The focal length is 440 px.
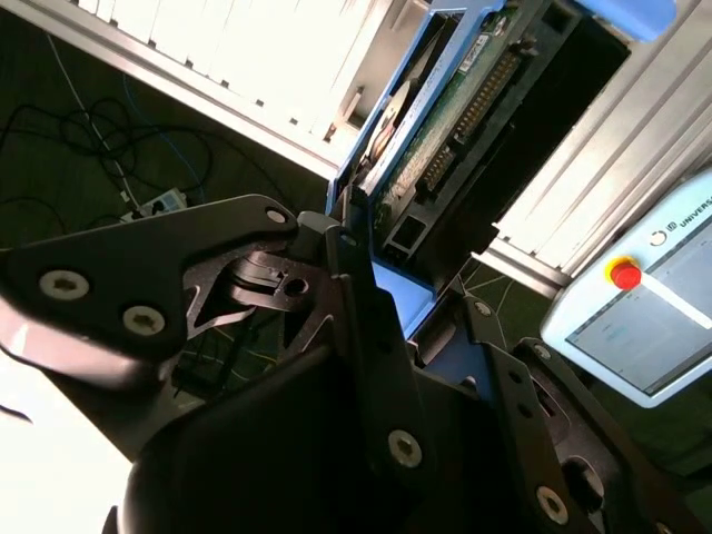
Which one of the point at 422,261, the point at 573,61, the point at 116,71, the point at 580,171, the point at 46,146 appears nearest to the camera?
the point at 573,61

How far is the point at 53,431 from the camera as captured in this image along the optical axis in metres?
0.067

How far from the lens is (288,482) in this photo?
0.199 ft

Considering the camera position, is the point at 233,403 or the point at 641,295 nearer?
the point at 233,403

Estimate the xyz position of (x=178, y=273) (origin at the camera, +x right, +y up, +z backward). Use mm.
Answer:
(-32, -2, -79)

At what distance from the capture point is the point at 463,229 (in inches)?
5.23

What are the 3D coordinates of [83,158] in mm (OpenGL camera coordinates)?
(-848, 333, -1366)

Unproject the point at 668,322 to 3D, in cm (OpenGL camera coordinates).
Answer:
(37.9, -6.9, -52.5)

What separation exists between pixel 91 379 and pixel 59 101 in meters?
1.568

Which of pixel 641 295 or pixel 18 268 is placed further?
pixel 641 295

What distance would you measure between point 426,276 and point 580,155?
0.420m

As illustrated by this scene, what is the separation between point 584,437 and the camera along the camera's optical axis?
100 millimetres

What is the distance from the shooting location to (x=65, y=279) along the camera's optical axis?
0.068 metres

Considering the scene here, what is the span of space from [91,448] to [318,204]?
1366 mm

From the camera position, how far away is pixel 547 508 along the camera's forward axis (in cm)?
6.9

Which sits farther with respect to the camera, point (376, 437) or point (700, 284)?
point (700, 284)

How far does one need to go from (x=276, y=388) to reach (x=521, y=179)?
91 millimetres

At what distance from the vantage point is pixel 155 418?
6.6 cm

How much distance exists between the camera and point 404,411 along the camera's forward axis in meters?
0.073

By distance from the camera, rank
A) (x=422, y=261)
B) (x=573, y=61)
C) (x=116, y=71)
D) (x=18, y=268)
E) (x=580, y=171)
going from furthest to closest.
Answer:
(x=116, y=71), (x=580, y=171), (x=422, y=261), (x=573, y=61), (x=18, y=268)

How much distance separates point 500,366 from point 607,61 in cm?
8.0

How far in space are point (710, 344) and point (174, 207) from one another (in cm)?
138.3

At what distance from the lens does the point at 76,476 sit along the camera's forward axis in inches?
2.65
